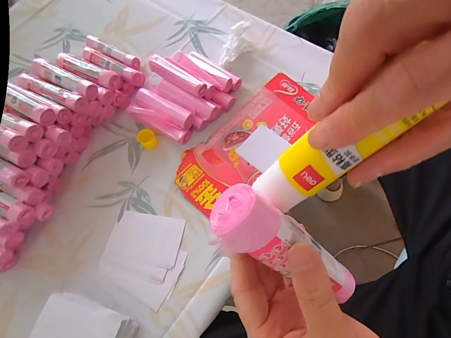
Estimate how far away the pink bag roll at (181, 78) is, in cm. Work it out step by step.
Edges: (148, 59), (205, 94)
Physical size ≈ 12.1 cm
Size in pixels = √((205 - 148)² + (94 - 59)²) = 67 px
Focal length ≈ 270 px
Depth = focal length × physical size / size in pixels = 270 × 12.1 / 67 = 48.8 cm
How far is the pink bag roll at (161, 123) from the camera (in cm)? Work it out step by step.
Edges: (127, 107), (189, 139)
Physical size ≈ 13.0 cm
Size in pixels = √((189 - 127)² + (139 - 107)²) = 70 px
Depth = focal length × physical size / size in pixels = 270 × 13.0 / 70 = 50.1 cm
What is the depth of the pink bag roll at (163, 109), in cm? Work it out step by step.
Edges: (136, 93), (193, 124)
Physical size ≈ 12.3 cm
Size in pixels = √((193 - 136)² + (124 - 93)²) = 65 px
Depth = focal length × physical size / size in pixels = 270 × 12.3 / 65 = 51.1 cm
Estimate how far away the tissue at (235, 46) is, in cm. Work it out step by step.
Edges: (244, 20), (226, 66)
Physical size ≈ 10.4 cm
Size in pixels = √((244 - 226)² + (66 - 20)²) = 49 px
Depth = focal length × physical size / size in pixels = 270 × 10.4 / 49 = 57.3 cm
